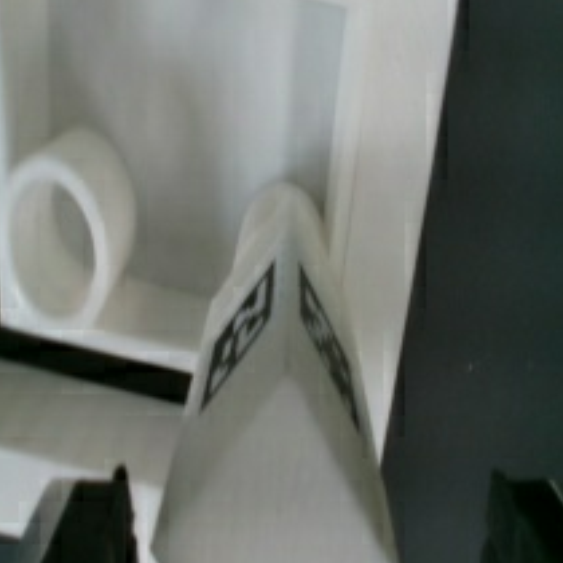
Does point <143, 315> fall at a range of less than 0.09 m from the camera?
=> no
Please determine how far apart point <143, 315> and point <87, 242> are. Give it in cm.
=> About 2.9 cm.
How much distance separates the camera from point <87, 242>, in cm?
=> About 15.2 cm from the camera.
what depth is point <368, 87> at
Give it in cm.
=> That's 11.5 cm.
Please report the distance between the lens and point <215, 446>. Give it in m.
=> 0.073 m.
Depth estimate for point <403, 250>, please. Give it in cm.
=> It's about 12.4 cm away.
